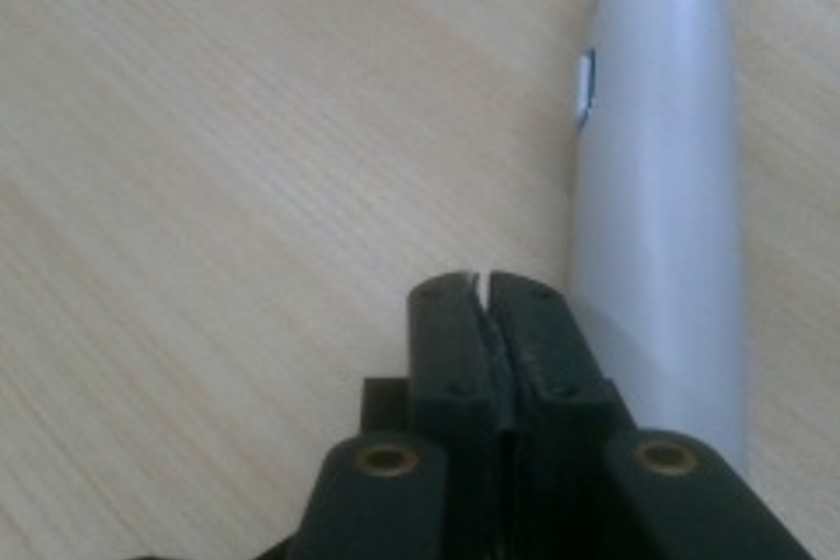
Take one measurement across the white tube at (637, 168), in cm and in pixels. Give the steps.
Physical size: about 2.5 cm
Edge pixels: (579, 168), (733, 168)
Apparent size = 733 - 579 = 154 px
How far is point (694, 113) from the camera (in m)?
0.126
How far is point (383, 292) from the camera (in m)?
0.133
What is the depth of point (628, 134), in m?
0.126
